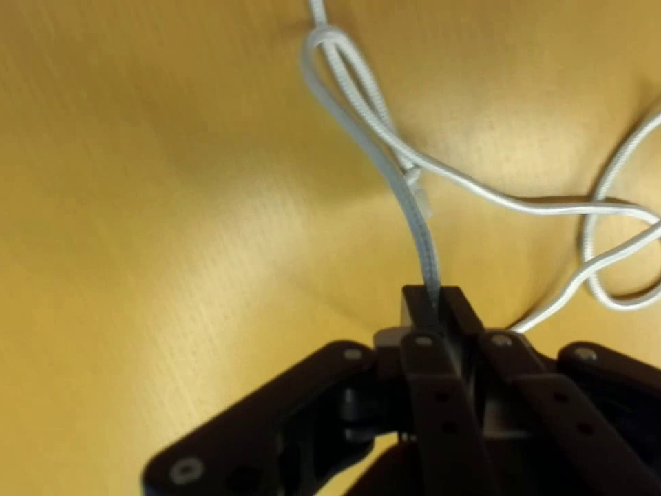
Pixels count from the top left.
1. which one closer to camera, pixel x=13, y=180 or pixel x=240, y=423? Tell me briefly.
Of pixel x=240, y=423 and pixel x=13, y=180, the one nearer the lens is pixel x=240, y=423.
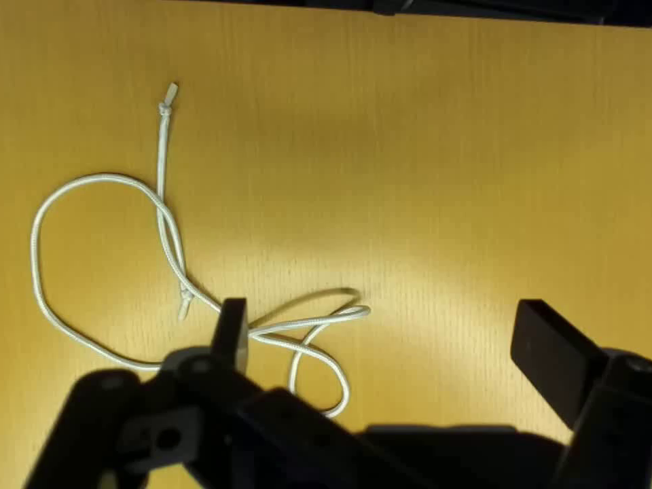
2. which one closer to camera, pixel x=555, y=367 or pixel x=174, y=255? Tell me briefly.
Of pixel x=174, y=255 and pixel x=555, y=367, the one nearer the lens is pixel x=555, y=367.
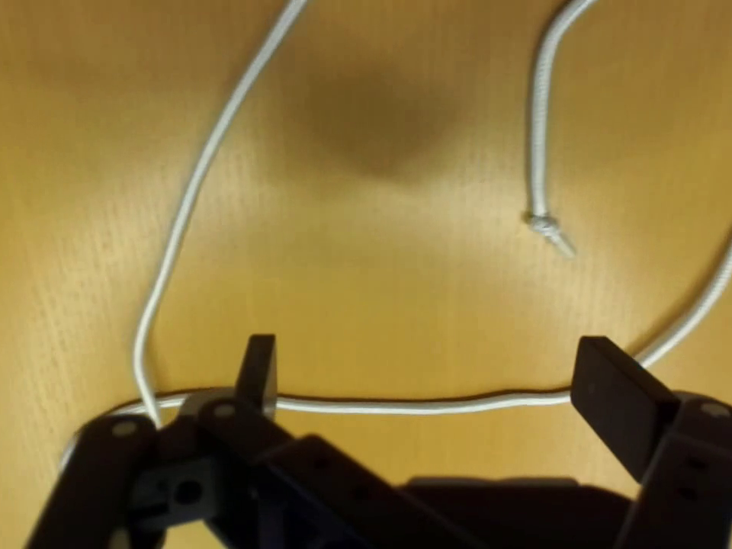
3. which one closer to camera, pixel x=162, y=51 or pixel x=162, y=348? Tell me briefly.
Of pixel x=162, y=348 and pixel x=162, y=51, the one nearer the lens is pixel x=162, y=51.
